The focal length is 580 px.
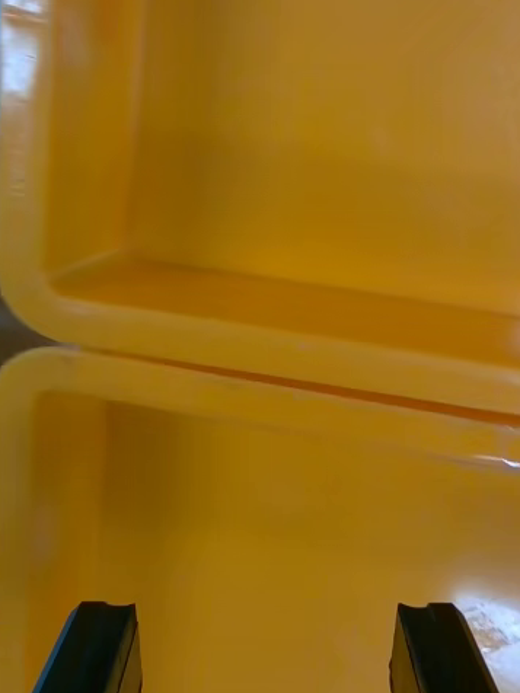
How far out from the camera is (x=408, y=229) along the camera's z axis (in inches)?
8.80

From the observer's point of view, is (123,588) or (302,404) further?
(123,588)

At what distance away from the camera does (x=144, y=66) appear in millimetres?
219

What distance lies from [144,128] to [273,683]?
26.8 centimetres

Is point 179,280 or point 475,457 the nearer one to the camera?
point 475,457

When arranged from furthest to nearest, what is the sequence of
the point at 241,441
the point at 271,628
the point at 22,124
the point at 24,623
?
the point at 271,628 → the point at 241,441 → the point at 24,623 → the point at 22,124

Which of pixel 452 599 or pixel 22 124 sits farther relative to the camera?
pixel 452 599

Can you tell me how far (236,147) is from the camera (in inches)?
8.77

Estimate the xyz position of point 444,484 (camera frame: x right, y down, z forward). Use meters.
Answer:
(0.081, 0.060, 0.250)

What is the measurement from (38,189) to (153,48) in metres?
0.084

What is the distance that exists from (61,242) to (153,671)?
0.228m

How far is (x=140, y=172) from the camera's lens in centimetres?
22.9

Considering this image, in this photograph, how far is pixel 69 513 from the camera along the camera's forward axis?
0.242 m

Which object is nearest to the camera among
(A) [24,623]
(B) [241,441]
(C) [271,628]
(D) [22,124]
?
(D) [22,124]

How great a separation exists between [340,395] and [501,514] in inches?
4.88

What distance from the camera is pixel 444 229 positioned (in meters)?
0.222

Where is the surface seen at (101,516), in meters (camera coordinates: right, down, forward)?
(-0.075, 0.081, 0.274)

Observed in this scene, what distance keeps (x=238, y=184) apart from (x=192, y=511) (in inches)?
5.85

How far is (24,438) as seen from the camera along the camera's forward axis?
0.193m

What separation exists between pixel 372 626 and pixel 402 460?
88 mm

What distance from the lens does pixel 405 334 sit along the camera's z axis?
0.623 feet

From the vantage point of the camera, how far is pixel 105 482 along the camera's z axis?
0.883 feet

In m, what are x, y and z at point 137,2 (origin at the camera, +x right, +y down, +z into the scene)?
(-0.045, -0.128, 0.211)
